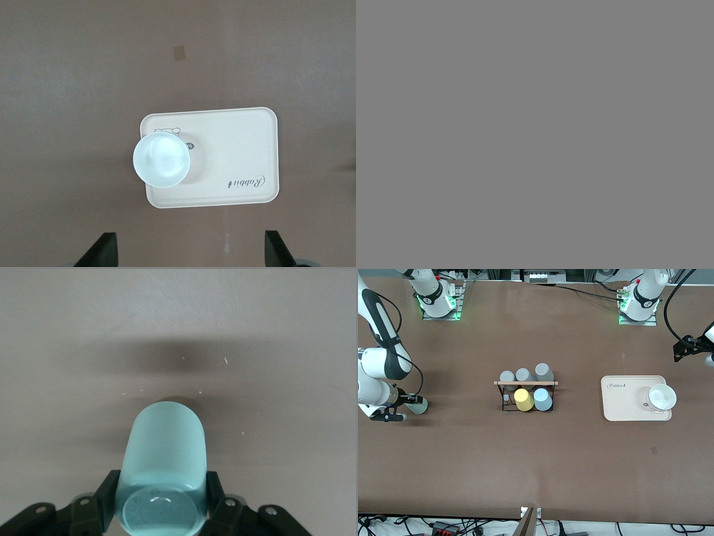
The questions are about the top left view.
Q: Is the tray at x=244, y=152 within 0.05 meters of the gripper's line of approach? (Y/N)
A: N.
Q: What's the distance from my viewpoint to the tray at x=244, y=152? I need it in m.
A: 0.569 meters.
